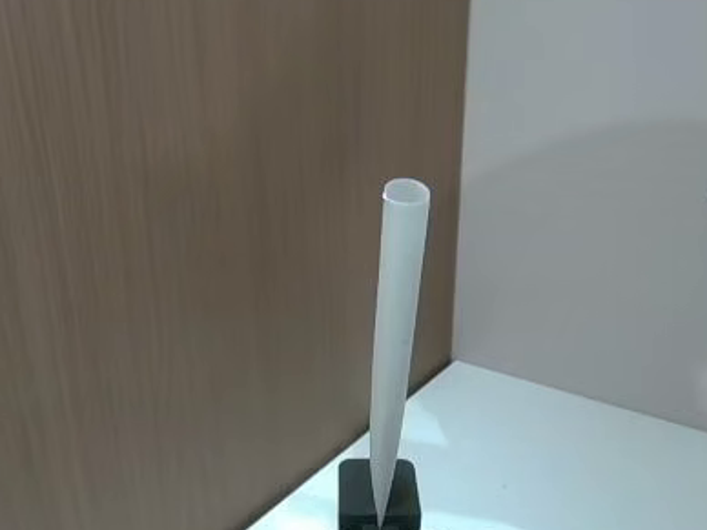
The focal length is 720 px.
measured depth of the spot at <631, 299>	63 cm
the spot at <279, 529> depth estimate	51 cm
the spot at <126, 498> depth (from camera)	41 cm
